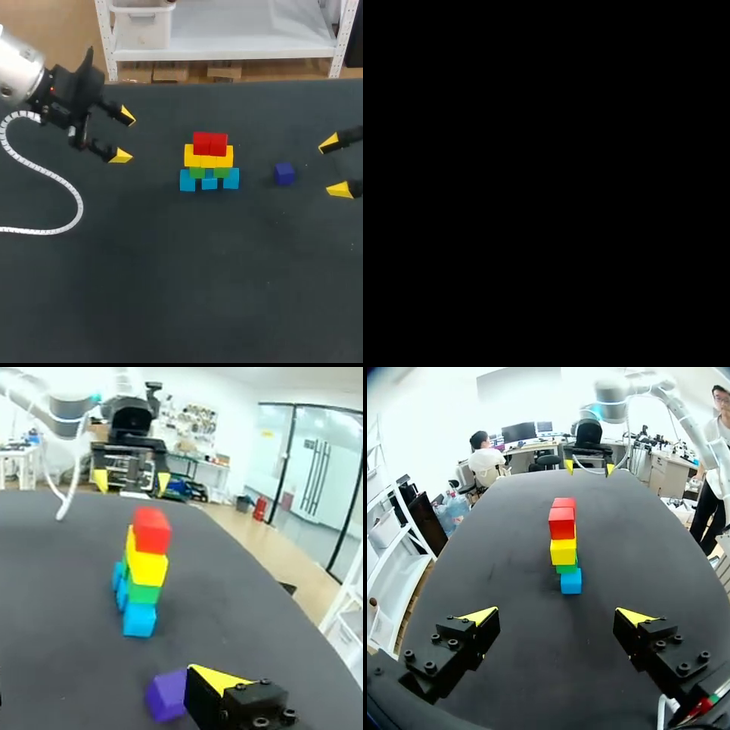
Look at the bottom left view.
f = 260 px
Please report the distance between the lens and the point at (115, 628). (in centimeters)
27.5 centimeters or so.
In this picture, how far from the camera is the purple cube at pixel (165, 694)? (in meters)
It's roughly 0.181 meters from the lens.
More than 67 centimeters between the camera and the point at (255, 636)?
nope
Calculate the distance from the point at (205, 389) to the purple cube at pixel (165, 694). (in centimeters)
My estimate is 525.9 centimeters.
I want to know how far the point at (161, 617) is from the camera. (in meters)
Depth: 0.317 meters.
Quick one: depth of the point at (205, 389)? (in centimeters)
That's 433.3 centimeters.
